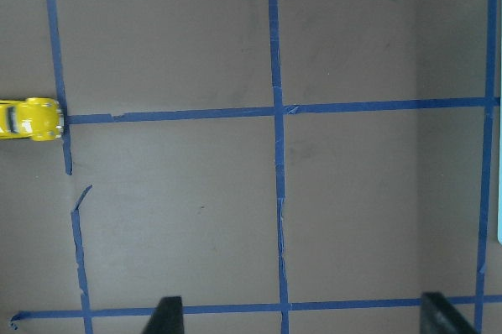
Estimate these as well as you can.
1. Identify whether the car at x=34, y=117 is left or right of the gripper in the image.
Left!
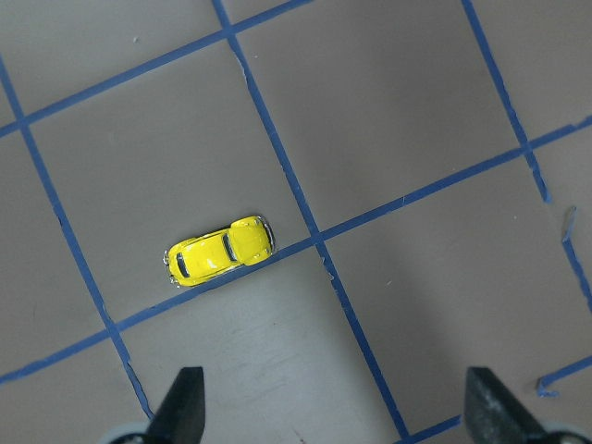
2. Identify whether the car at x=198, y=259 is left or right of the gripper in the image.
Left!
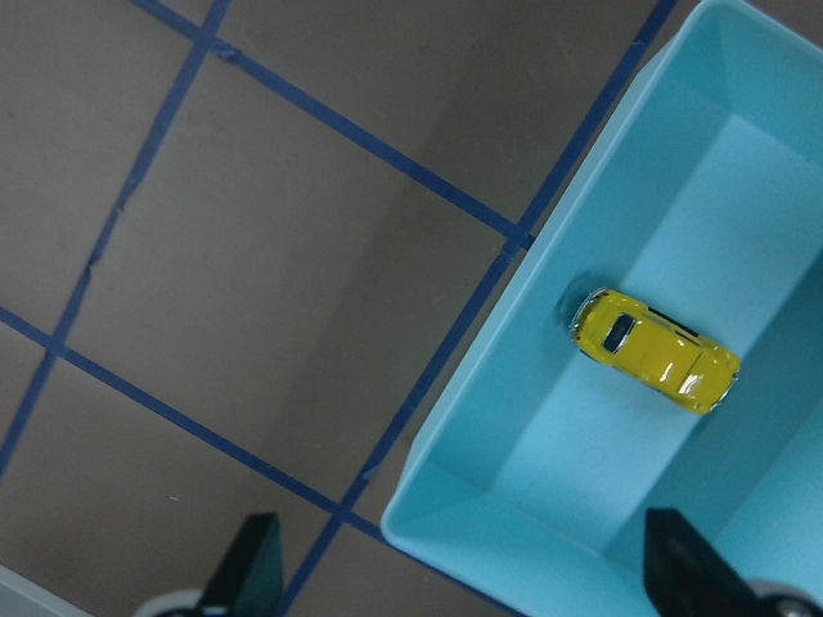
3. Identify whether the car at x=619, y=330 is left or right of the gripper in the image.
Right!
